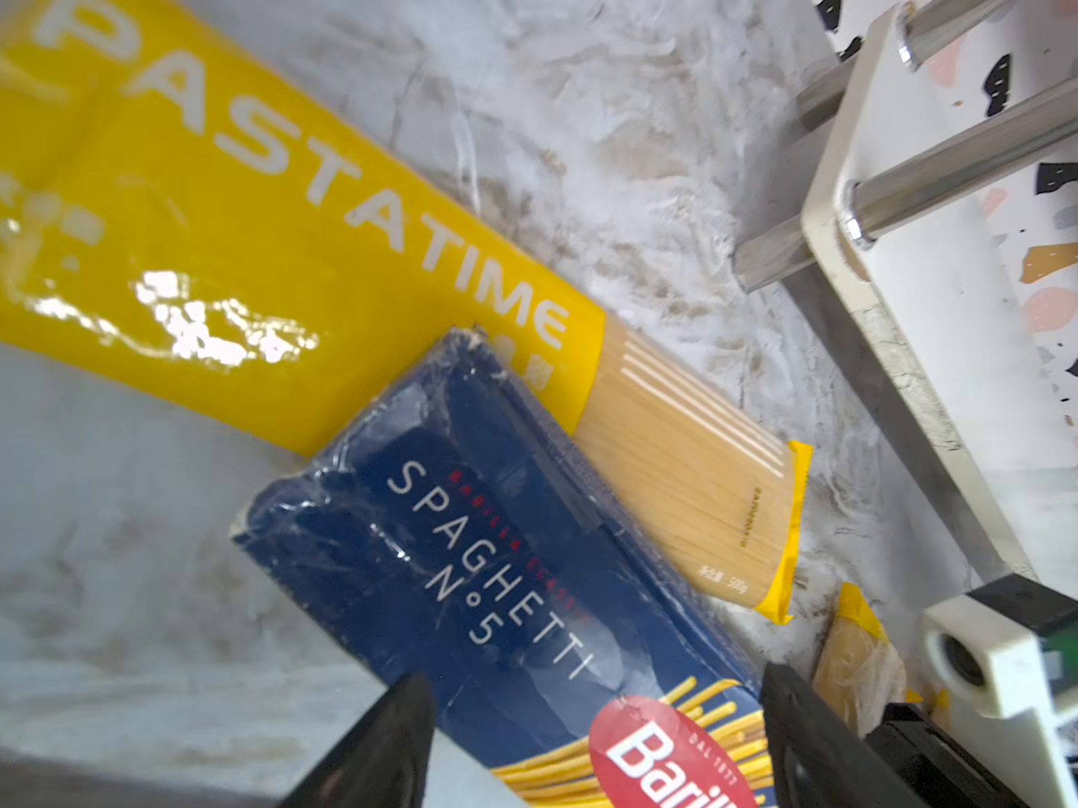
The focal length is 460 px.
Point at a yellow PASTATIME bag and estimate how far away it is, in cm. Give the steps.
Position in the image: (192, 242)
Endpoints: (206, 414), (322, 108)
Apparent size = √((322 − 206)² + (414 − 108)²) = 327 px
True size ≈ 8.0 cm
Distance from the camera = focal length × true size ÷ apparent size = 460 × 8.0 ÷ 327 = 11.3 cm
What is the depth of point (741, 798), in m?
0.142
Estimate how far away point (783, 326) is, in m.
0.290
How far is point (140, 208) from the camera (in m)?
0.100
